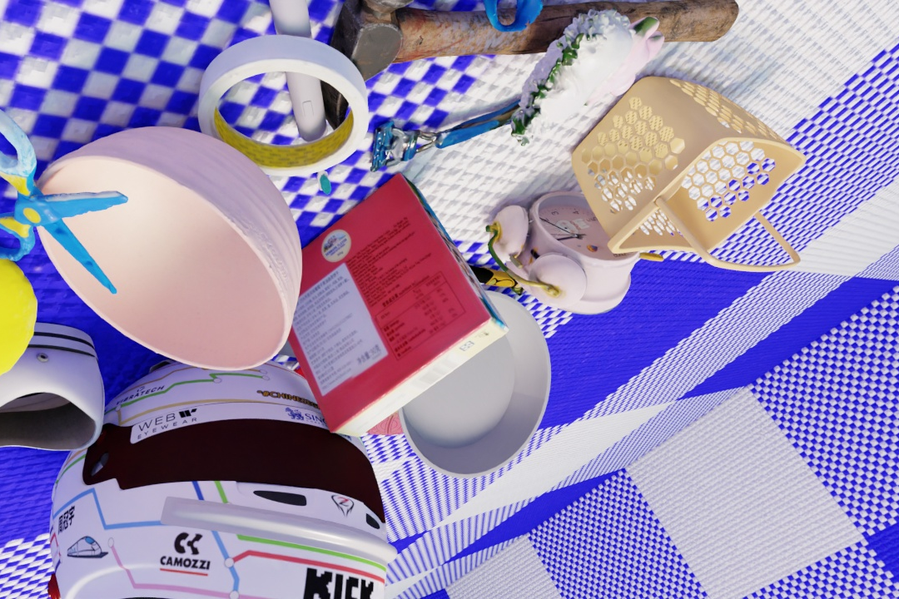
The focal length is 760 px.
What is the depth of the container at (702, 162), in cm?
64.9
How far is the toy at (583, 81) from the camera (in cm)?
48.5
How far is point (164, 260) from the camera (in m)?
0.393
